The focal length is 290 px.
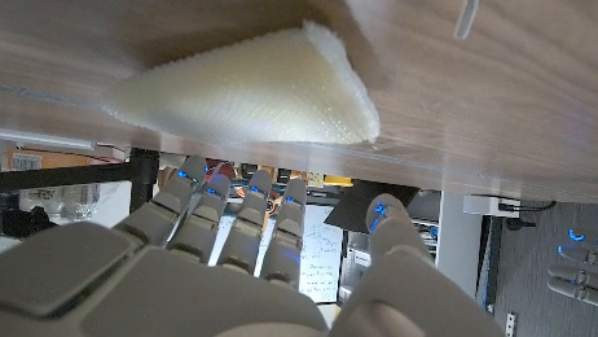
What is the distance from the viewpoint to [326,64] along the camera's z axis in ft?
0.297

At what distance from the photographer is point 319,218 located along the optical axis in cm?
206.9

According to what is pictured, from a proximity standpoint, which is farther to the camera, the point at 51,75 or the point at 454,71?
the point at 51,75

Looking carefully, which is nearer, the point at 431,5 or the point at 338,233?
the point at 431,5

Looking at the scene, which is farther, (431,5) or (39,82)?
(39,82)

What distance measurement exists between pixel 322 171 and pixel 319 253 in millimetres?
1642

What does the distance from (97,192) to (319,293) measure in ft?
5.260

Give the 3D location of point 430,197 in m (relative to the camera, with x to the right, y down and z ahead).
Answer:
(0.837, 0.180, 1.862)

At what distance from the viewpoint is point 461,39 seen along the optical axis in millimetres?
91

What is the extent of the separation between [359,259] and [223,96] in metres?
2.190

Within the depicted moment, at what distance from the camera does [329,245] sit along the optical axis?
209.3 centimetres

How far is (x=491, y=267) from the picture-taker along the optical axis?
1536 millimetres

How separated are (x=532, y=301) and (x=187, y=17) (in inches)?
72.14

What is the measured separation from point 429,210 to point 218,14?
1885mm

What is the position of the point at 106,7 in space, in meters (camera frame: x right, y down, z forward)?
(-0.058, -0.044, 0.089)

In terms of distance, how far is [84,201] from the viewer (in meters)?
0.874

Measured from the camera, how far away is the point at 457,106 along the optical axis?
0.145 m

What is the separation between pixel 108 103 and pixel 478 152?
25.7cm

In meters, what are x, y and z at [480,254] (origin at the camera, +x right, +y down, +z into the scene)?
(0.993, 0.441, 1.577)

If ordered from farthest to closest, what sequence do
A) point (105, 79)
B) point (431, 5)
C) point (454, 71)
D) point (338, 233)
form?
point (338, 233)
point (105, 79)
point (454, 71)
point (431, 5)

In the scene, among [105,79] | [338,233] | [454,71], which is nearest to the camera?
[454,71]

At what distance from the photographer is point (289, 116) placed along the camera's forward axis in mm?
114

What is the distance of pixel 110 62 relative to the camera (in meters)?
0.129
